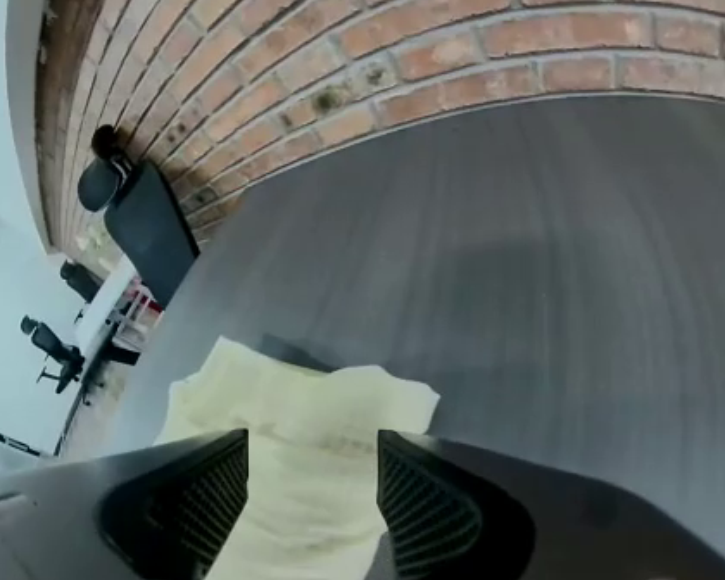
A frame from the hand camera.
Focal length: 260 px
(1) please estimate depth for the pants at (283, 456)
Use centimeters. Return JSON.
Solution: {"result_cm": 16.2}
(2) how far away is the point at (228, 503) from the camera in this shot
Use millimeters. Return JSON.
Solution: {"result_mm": 65}
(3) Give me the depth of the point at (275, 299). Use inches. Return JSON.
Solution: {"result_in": 11.1}
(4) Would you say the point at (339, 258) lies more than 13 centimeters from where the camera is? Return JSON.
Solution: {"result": true}
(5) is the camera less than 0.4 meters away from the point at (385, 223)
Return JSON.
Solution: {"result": true}
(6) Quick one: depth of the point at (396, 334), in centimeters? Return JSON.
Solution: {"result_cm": 19.7}
